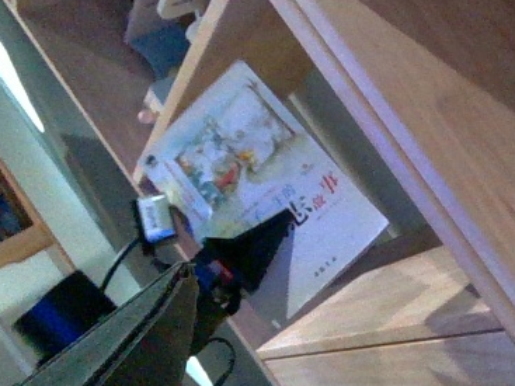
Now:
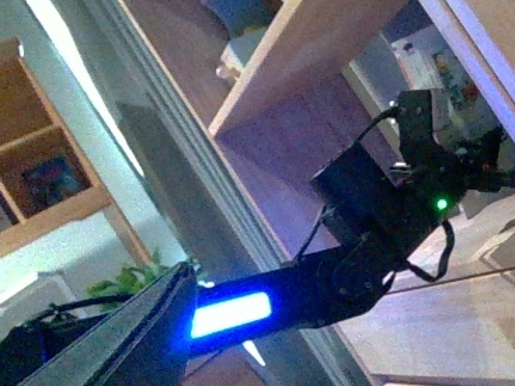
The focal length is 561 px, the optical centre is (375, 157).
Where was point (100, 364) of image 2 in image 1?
on the gripper
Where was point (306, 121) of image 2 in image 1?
hidden
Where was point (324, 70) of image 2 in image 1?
hidden
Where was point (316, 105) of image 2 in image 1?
hidden
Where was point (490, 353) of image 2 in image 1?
out of view
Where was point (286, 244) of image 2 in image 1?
hidden
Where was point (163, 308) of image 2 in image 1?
on the gripper
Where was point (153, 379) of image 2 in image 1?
on the gripper
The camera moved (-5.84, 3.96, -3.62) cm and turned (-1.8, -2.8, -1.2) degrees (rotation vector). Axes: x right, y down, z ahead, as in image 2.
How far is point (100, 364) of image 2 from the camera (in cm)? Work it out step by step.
Same point in image 1: it moves with the camera, so can't triangulate
Depth by eye ≈ 7.2 cm
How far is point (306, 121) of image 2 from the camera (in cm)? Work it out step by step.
Same point in image 1: hidden, so can't triangulate
Depth by eye ≈ 98.8 cm
